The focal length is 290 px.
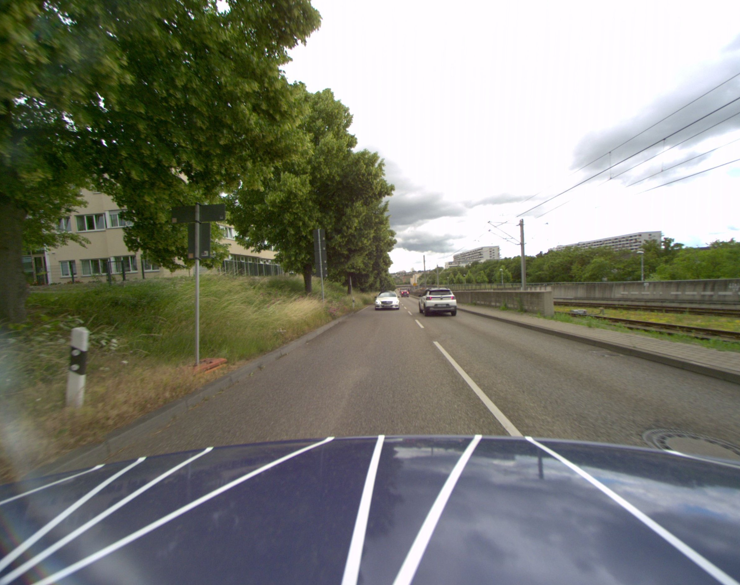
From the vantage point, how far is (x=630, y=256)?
6037cm

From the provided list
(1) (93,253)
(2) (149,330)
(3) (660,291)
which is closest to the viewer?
(2) (149,330)

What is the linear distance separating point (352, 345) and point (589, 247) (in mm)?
88631

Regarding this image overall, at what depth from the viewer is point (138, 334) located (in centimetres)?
753

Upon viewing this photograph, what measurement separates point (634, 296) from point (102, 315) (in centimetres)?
2889

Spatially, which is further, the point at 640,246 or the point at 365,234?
the point at 640,246

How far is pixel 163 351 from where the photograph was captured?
6.36 meters

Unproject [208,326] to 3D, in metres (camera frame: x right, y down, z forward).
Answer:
(-4.54, 0.94, 8.30)

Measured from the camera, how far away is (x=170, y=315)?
8409 mm

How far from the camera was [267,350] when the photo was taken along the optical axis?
6.86m

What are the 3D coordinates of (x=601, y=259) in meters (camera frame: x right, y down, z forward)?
(49.10, -6.93, 58.59)

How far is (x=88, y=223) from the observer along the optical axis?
24773mm

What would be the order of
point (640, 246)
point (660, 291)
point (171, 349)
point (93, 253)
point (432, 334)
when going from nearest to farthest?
point (171, 349)
point (432, 334)
point (660, 291)
point (93, 253)
point (640, 246)

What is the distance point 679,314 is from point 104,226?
147 feet

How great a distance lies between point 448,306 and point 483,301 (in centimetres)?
666

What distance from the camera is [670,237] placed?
5725cm

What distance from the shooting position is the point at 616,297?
70.5 ft

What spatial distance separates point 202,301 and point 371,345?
5.38 metres

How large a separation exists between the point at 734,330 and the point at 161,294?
63.8 feet

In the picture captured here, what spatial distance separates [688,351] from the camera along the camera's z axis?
6.62 meters

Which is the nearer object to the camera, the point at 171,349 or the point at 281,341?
the point at 171,349

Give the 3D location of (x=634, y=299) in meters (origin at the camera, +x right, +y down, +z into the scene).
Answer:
(19.26, 0.50, 20.02)

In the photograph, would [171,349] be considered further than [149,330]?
No
